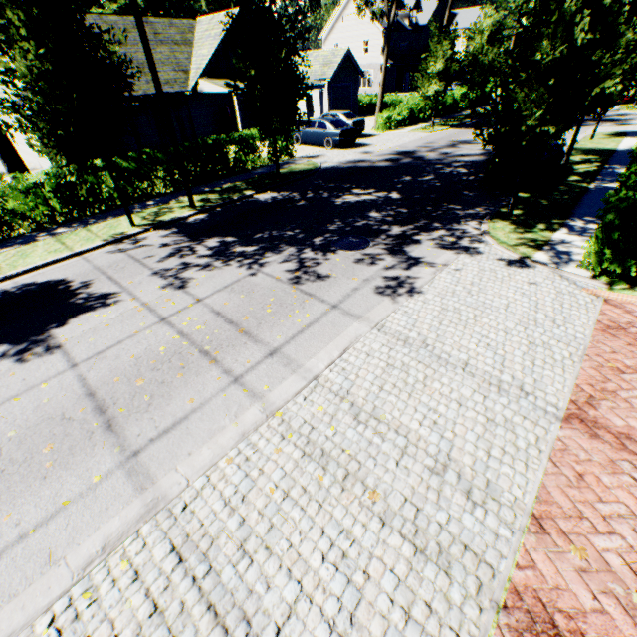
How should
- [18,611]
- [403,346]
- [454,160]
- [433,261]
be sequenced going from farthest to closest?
[454,160], [433,261], [403,346], [18,611]

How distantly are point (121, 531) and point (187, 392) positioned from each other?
2037 millimetres

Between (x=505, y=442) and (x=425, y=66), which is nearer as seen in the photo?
(x=505, y=442)

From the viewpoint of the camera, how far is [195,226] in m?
11.4

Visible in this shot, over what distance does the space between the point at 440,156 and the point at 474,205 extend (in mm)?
7998

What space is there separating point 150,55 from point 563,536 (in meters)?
14.4

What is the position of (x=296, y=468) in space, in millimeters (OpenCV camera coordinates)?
(-295, 1971, 4191)

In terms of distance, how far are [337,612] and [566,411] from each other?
4124mm

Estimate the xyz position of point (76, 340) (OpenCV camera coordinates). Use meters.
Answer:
(-5.00, 0.46, 6.57)

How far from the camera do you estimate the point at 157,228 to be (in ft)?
37.3

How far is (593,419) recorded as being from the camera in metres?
4.54

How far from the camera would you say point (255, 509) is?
12.6 feet

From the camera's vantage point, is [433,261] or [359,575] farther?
[433,261]

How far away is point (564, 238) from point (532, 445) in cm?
730

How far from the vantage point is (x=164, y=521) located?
378 cm

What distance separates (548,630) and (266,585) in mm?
2647

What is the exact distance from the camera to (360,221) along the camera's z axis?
10883 mm

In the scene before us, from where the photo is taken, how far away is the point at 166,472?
4.25m

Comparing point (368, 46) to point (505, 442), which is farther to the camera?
point (368, 46)

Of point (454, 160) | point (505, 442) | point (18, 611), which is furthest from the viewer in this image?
point (454, 160)

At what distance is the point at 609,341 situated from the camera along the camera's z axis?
5742mm

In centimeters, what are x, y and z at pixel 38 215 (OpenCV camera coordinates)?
(-1027, -378, 1168)

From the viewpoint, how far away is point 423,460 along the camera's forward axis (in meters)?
4.19
